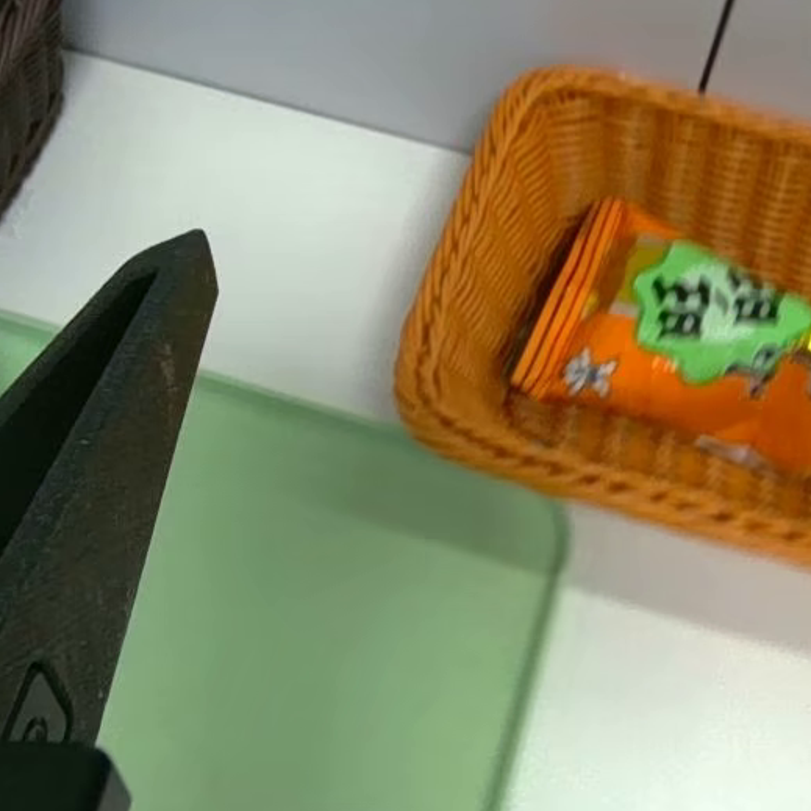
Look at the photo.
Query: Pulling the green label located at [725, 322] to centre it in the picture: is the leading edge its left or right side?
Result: Left
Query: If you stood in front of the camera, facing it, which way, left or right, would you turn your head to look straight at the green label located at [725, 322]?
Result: Left
